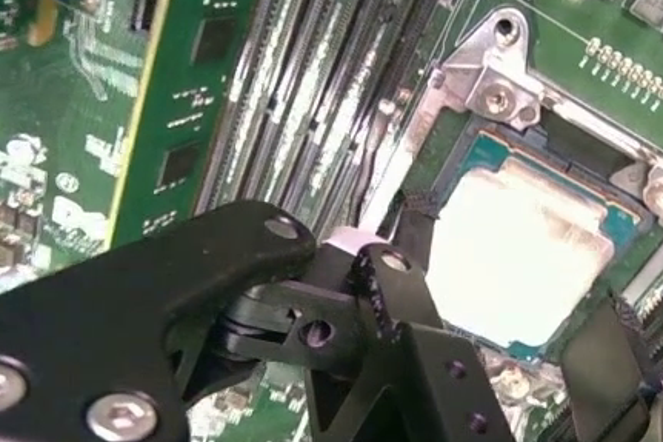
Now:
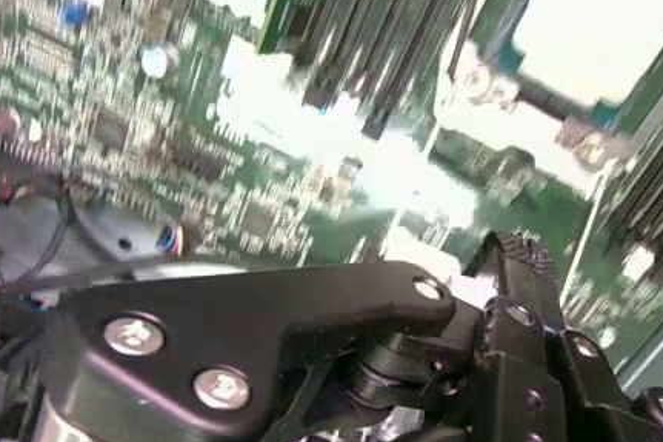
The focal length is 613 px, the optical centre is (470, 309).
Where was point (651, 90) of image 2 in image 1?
[579, 325]
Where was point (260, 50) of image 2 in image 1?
hidden
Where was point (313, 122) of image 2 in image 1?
hidden
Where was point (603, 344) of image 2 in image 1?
out of view
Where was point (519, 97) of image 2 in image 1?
hidden
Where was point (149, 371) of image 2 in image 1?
on the gripper
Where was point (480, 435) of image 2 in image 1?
on the gripper
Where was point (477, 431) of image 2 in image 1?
on the gripper
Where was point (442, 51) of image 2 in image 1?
hidden
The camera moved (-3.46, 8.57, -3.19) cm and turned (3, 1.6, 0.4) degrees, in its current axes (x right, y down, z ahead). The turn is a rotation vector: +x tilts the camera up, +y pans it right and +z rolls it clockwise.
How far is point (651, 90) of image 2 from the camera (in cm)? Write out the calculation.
Same point in image 1: (579, 325)
Lens distortion: small
With the camera's turn undone = (579, 325) rotated by (-3, -1.6, -0.4) degrees = (562, 356)
Disparity in y = 356 - 90 = 266 px
Pixels from centre = 356 - 309 = 47 px
Depth = (focal length * move down - pixels from centre * move ahead) / disparity = (613 * 8.57 - 47 * (-3.19)) / 266 = (5253.41 - (-149.93)) / 266 = 5403.34 / 266 = 20.3 cm
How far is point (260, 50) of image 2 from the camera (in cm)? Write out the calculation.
Same point in image 1: hidden, so can't triangulate
Depth ~ 17.0 cm
